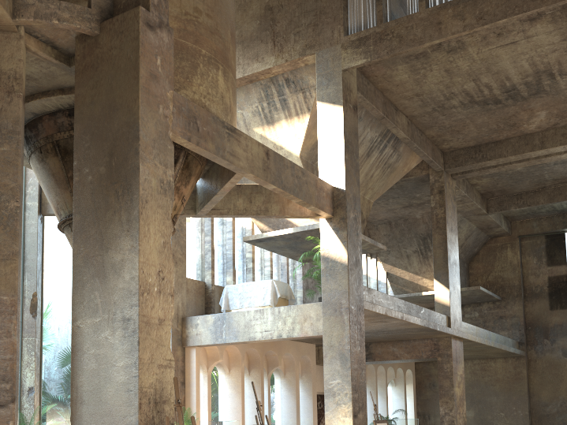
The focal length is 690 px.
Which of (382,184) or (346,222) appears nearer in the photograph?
(346,222)

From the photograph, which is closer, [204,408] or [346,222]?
[346,222]

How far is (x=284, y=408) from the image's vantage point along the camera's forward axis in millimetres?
19993

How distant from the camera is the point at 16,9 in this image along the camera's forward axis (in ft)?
28.2

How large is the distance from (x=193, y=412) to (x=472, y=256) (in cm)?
1719

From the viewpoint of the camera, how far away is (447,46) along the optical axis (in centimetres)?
1572

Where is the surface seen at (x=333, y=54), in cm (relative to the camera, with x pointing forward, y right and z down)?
(1549, 104, -325)

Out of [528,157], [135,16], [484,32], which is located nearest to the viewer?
[135,16]

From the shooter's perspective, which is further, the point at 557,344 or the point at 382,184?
the point at 557,344

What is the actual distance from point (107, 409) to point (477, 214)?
2064 cm

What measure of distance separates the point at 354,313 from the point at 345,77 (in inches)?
196

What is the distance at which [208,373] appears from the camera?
17.0 m

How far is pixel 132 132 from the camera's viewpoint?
8280 millimetres

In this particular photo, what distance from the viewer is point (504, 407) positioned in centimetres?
2741

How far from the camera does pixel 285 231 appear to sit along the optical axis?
57.6ft

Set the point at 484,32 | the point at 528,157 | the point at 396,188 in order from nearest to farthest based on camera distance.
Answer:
the point at 484,32
the point at 528,157
the point at 396,188

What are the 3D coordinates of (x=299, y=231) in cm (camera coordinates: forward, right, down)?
(1736, 39, 48)

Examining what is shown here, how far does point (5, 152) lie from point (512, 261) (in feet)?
79.3

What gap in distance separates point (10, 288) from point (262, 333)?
798 centimetres

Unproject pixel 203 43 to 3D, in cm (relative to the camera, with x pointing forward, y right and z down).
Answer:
(1152, -127, -261)

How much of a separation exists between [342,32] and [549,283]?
1705 centimetres

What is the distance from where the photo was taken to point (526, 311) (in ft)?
92.8

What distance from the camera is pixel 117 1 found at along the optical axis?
30.1ft
